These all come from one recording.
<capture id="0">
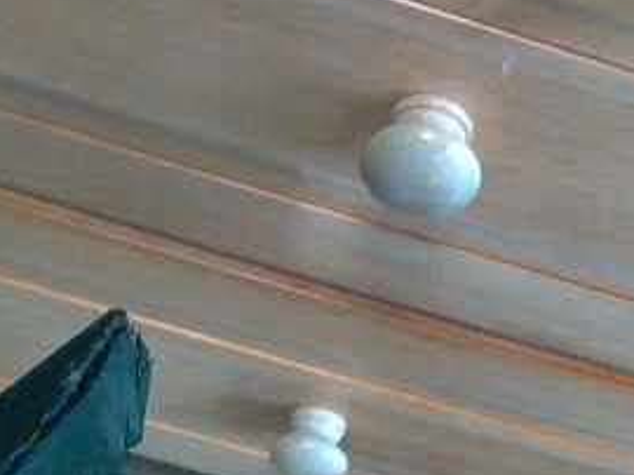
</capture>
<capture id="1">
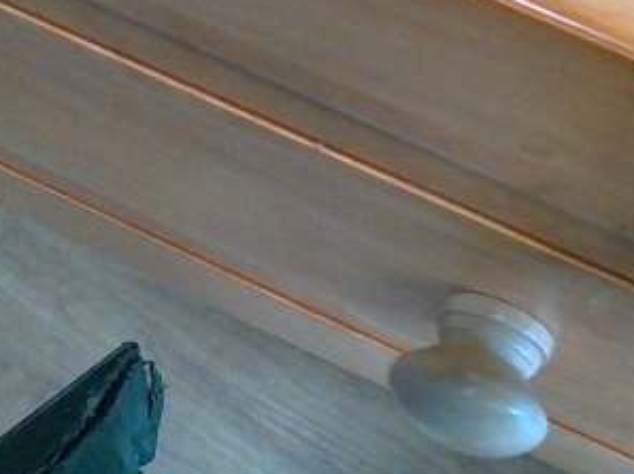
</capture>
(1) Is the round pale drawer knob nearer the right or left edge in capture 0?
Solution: right
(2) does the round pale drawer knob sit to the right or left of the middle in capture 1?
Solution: right
